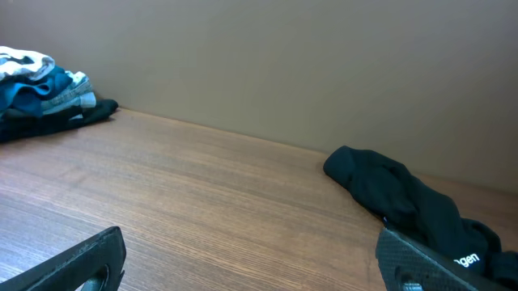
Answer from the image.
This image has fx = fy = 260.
Which direction in the image, down or up, should the small white logo located at (472,258) be moved toward the black garment located at (416,210)?
up
Is the claw right of the black garment located at (416,210)?
no
Quick one: is the gripper right or left of the small white logo located at (472,258) in the frame?
left
